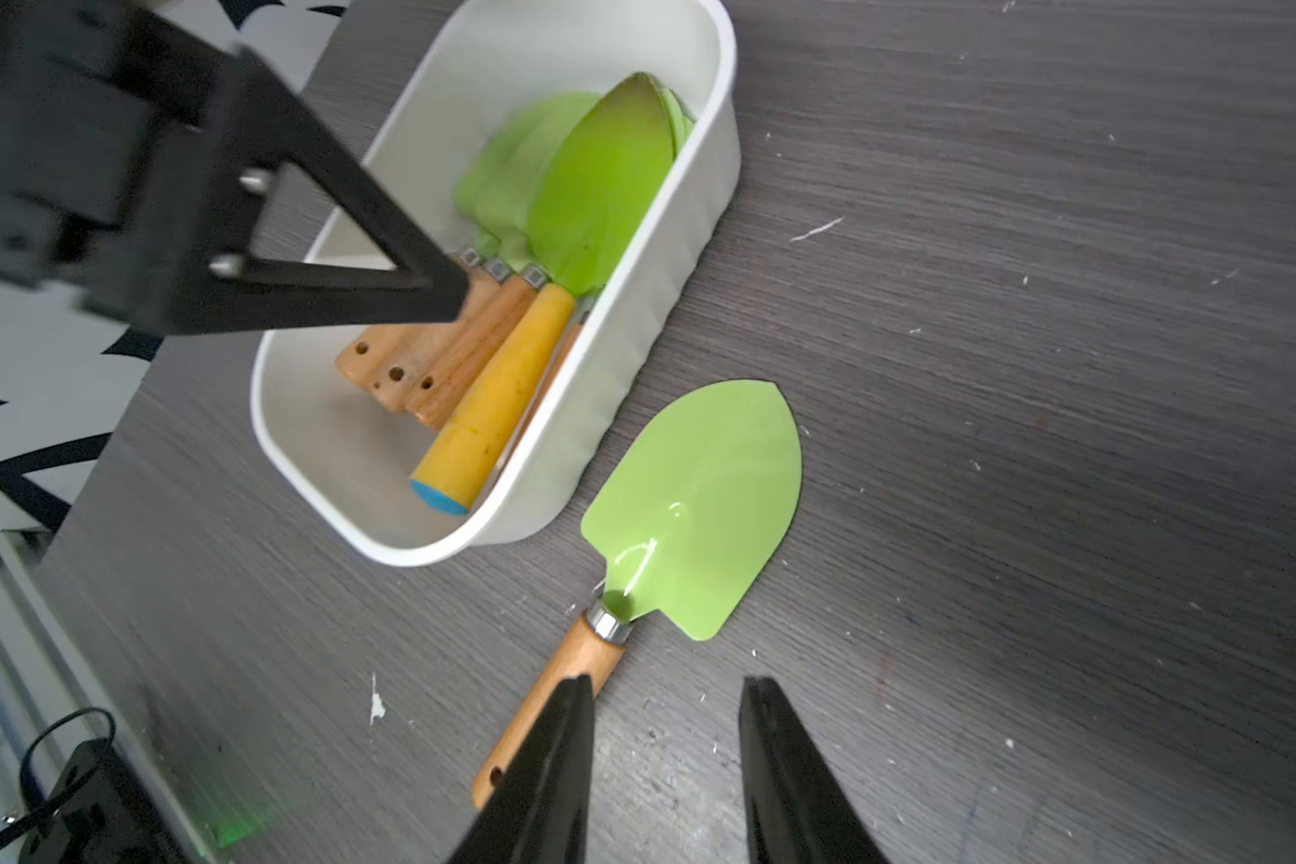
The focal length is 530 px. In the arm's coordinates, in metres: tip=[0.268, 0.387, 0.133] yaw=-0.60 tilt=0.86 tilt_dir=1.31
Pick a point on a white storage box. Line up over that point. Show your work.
White storage box: at (564, 25)
Spot straight below the gripper: (793, 649)
Gap right in the picture ≈ -0.084 m
Gap up in the picture ≈ 0.263 m
Picture right, in the arm's axes = (cos(yaw), sin(yaw)) = (cos(-0.60), sin(-0.60)) = (0.825, -0.565)
Picture up, in the arm's axes = (-sin(yaw), cos(yaw)) = (0.565, 0.825)
Move = gap right × picture right + gap up × picture up = -0.084 × (0.825, -0.565) + 0.263 × (0.565, 0.825) = (0.079, 0.264) m
Target = tip + move = (0.268, 0.387) + (0.079, 0.264) = (0.347, 0.651) m
Length of the move = √(0.079² + 0.264²) = 0.276 m
Already lined up (within 0.02 m)? 0.276 ≥ 0.02, so no
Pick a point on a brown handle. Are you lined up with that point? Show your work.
Brown handle: at (443, 384)
Spot straight below the gripper: (793, 649)
Gap right in the picture ≈ -0.147 m
Gap up in the picture ≈ 0.104 m
Picture right, in the arm's axes = (cos(yaw), sin(yaw)) = (cos(-0.60), sin(-0.60)) = (0.825, -0.565)
Picture up, in the arm's axes = (-sin(yaw), cos(yaw)) = (0.565, 0.825)
Move = gap right × picture right + gap up × picture up = -0.147 × (0.825, -0.565) + 0.104 × (0.565, 0.825) = (-0.063, 0.169) m
Target = tip + move = (0.268, 0.387) + (-0.063, 0.169) = (0.205, 0.556) m
Length of the move = √((-0.063)² + 0.169²) = 0.180 m
Lined up (within 0.02 m)? 0.180 ≥ 0.02, so no
